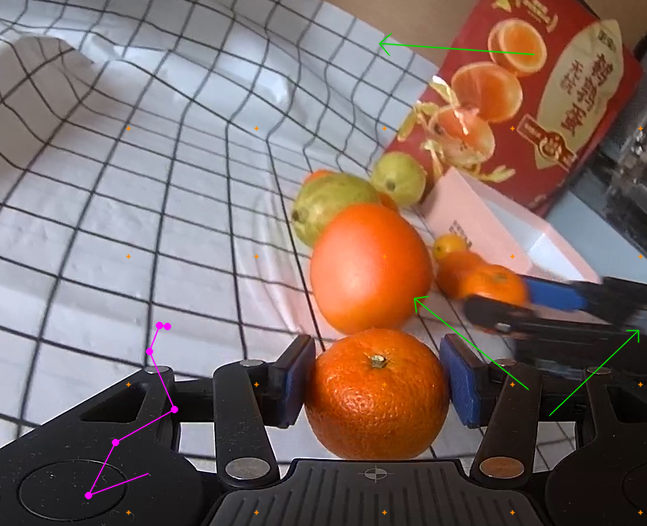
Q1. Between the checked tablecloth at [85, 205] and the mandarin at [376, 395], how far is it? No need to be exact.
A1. Just about 203 mm.

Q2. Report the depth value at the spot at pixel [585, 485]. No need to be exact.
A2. About 50 mm from the camera.

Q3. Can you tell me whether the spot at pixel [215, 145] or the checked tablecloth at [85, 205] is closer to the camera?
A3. The checked tablecloth at [85, 205].

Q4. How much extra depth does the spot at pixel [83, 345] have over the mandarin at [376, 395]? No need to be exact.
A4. 44 mm more distance.

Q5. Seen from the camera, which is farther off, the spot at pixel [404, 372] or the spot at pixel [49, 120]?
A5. The spot at pixel [49, 120] is further away.

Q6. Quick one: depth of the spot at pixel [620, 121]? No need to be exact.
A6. Depth: 519 mm.

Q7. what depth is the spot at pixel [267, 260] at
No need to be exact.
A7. It's 278 mm away.

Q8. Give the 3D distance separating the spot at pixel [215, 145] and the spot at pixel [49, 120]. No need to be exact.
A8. 159 mm

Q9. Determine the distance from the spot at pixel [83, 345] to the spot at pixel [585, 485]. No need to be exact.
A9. Around 177 mm, point to point.

